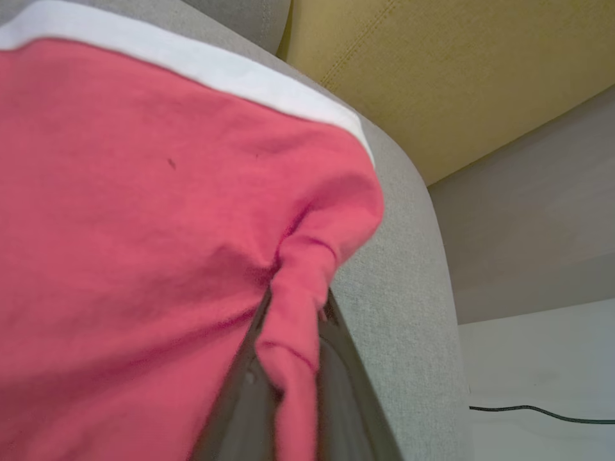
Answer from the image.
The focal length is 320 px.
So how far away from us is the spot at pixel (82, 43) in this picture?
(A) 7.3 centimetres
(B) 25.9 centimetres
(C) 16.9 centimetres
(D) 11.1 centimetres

C

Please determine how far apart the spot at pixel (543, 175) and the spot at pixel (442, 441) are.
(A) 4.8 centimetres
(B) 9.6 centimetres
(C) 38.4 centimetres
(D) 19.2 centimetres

C

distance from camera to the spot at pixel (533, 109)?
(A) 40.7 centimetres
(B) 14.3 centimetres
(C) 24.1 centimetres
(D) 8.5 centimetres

A

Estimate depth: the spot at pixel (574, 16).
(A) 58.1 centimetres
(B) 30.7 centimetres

B

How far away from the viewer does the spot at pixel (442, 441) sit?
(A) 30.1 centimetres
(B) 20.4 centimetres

B

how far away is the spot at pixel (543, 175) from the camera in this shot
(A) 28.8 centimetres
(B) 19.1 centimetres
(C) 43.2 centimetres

C

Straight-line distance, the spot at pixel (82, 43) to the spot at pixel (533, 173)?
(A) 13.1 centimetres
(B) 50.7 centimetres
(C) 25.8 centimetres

B

